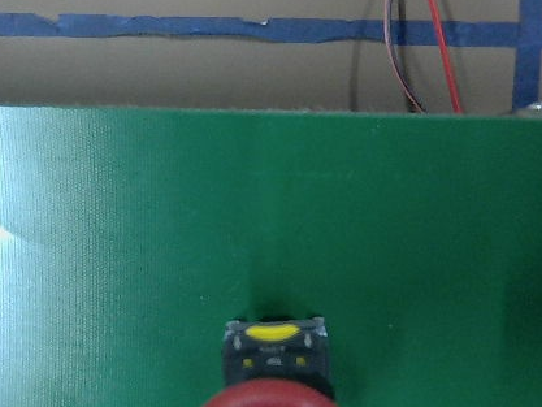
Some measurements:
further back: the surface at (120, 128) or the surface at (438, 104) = The surface at (438, 104).
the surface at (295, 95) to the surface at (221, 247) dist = 9 cm.
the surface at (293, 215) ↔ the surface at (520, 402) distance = 9 cm.
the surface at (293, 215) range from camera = 18 cm.
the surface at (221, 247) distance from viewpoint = 19 cm.
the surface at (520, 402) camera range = 19 cm.
